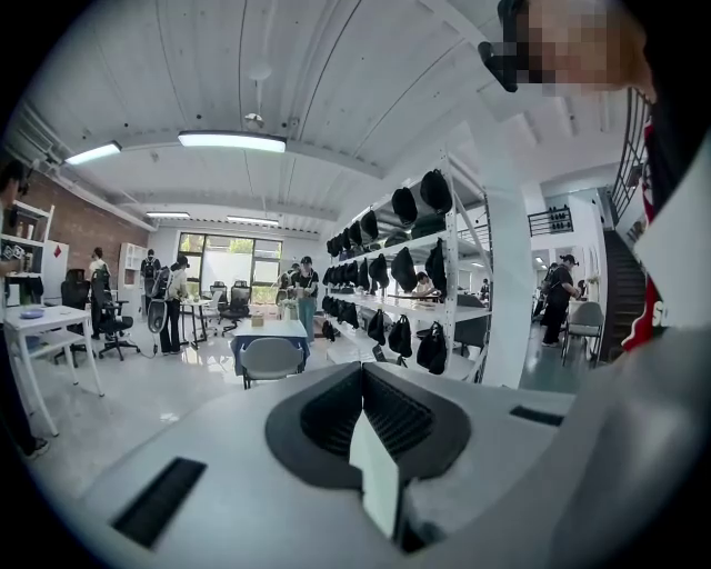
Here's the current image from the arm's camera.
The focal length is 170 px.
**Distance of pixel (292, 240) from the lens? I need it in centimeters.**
~456.0 cm

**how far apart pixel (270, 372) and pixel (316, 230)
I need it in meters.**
~4.377 m

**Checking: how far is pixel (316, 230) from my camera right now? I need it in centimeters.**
~480.6 cm

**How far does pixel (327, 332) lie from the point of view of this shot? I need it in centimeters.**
~223.5 cm

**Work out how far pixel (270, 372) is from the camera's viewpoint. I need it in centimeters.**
~105.1 cm

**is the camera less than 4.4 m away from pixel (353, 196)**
yep

